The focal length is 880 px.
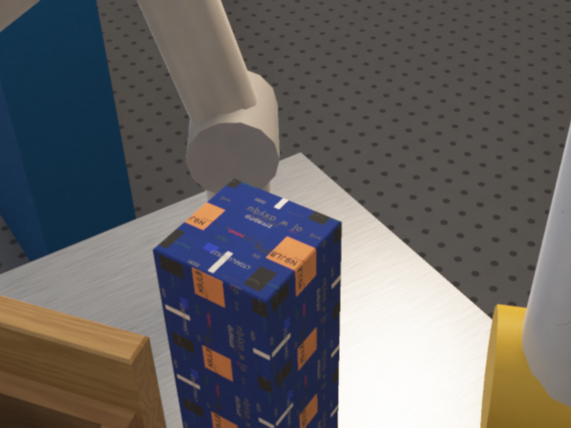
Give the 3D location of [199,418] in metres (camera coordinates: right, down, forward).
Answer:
(-0.050, 0.118, 0.509)

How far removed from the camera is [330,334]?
0.49 meters

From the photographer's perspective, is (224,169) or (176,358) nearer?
(176,358)

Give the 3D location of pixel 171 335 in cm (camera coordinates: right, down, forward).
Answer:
(-6.1, 6.5, 47.3)

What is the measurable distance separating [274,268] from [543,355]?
131 millimetres

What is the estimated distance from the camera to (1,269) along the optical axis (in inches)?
74.08

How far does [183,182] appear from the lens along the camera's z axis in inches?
82.49

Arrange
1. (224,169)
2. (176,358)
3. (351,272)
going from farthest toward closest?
(351,272) → (224,169) → (176,358)

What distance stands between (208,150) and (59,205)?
1057 mm

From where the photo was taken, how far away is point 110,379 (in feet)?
0.93

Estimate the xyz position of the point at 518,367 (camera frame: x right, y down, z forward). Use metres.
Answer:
(0.102, 0.067, 0.379)

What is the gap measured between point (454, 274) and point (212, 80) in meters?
1.32

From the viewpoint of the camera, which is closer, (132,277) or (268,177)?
(268,177)

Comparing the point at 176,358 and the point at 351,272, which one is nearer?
the point at 176,358

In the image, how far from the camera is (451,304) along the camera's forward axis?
26.97 inches

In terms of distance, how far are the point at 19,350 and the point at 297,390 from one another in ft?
0.70

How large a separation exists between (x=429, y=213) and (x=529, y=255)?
24.6cm

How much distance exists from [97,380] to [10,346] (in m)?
0.03

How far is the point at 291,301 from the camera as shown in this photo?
428 mm

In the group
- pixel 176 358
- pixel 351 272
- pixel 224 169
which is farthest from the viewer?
pixel 351 272

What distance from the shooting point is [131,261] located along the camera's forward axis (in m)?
0.73

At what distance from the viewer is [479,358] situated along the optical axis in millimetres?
642

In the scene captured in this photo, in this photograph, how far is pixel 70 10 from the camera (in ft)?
4.63
